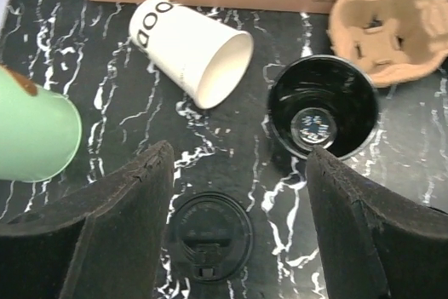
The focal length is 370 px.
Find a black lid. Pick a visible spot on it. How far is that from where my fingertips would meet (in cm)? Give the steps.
Where the fingertips would meet: at (238, 152), depth ≈ 14.9 cm
Black lid: at (209, 234), depth ≈ 36.6 cm
Forward = object depth - fingertip depth = 36.6 - 14.9 = 21.7 cm
Right of the fingertips ≈ -3.2 cm
Down from the fingertips ≈ 10.8 cm
Distance = sqrt(forward^2 + right^2 + down^2) = sqrt(21.7^2 + (-3.2)^2 + 10.8^2) = 24.4 cm
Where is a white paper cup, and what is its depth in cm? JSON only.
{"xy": [188, 52], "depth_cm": 34.5}
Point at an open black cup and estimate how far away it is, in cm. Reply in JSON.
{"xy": [323, 117], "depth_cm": 38.6}
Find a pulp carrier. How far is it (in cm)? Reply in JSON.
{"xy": [444, 19], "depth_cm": 35.6}
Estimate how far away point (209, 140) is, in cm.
40.2
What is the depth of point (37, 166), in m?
0.378
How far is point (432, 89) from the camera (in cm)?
39.0
